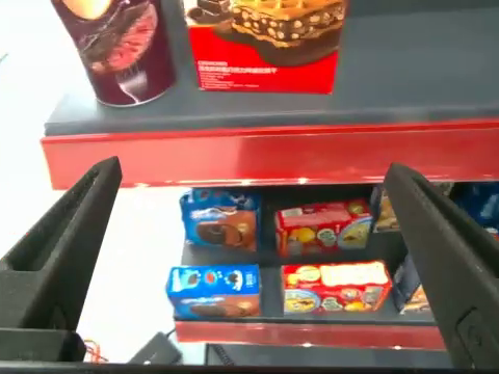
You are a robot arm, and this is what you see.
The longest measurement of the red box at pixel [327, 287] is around 5.6 in.
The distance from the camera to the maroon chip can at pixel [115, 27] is 7.8 in.
